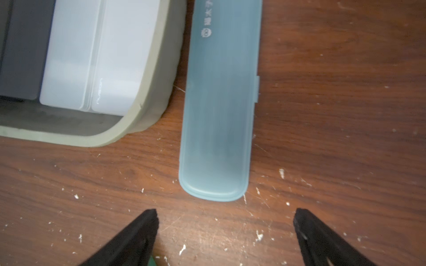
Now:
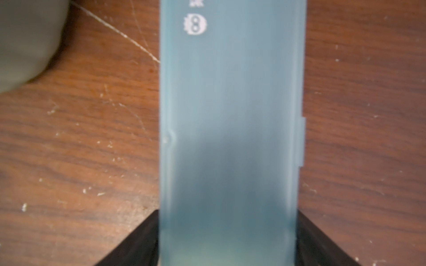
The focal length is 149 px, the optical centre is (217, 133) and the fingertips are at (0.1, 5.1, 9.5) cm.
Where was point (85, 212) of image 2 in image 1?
[173, 194]
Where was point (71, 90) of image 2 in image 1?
[168, 127]
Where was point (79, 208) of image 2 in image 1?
[170, 192]
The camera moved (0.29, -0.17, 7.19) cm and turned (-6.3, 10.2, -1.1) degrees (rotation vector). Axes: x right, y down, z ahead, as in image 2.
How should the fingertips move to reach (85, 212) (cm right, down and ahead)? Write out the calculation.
In image 1: (173, 194)
Lens distortion: small
Without the rotation = (173, 194) rotated by (6.3, -10.2, 1.1) degrees = (144, 178)
Parallax in x = 144 − 85 = 59 px
Pixels from centre = 144 − 217 = -73 px
Depth = (focal length × move right − pixels from centre × move ahead) ÷ parallax = (149 × 0.29 − (-73) × 7.19) ÷ 59 = (43.21 − (-524.87)) ÷ 59 = 568.08 ÷ 59 = 9.6 cm
Right of the camera ≈ -8.6 cm
Down from the camera ≈ 4.8 cm
From the fingertips = (right, down, depth) − fingertips = (-8.6, 4.8, 9.6) − (0.1, 5.1, 9.5) = (-8.7, -0.3, 0.1) cm
Would closing now pinch that exact spot? no
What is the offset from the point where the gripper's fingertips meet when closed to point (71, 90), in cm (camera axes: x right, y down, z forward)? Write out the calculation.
In image 1: (168, 127)
Lens distortion: small
Without the rotation = (168, 127) rotated by (6.3, -10.2, 1.1) degrees = (136, 108)
Parallax in x = 136 − 71 = 65 px
Pixels from centre = 136 − 217 = -81 px
Depth = (focal length × move right − pixels from centre × move ahead) ÷ parallax = (149 × 0.29 − (-81) × 7.19) ÷ 65 = (43.21 − (-582.39)) ÷ 65 = 625.6 ÷ 65 = 9.6 cm
Right of the camera ≈ -9.5 cm
Down from the camera ≈ -2.6 cm
From the fingertips = (right, down, depth) − fingertips = (-9.5, -2.6, 9.6) − (0.1, 5.1, 9.5) = (-9.6, -7.7, 0.1) cm
Would closing now pinch that exact spot? no
